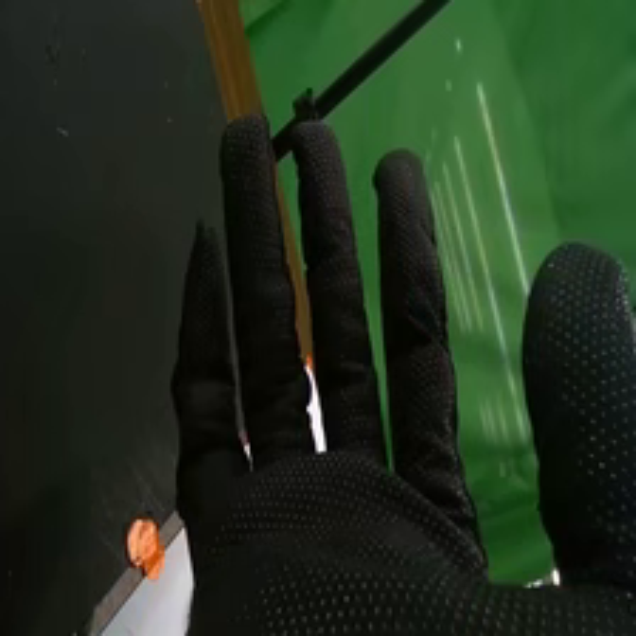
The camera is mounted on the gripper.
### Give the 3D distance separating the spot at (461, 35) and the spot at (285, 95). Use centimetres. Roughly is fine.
I get 69 centimetres.

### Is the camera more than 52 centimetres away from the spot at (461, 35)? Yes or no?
Yes.

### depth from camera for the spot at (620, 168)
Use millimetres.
Depth: 1080 millimetres.

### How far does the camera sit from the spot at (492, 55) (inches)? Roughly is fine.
Estimated at 47 inches.

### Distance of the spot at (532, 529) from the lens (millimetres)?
1195 millimetres, roughly.

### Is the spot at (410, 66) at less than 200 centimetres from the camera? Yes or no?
Yes.

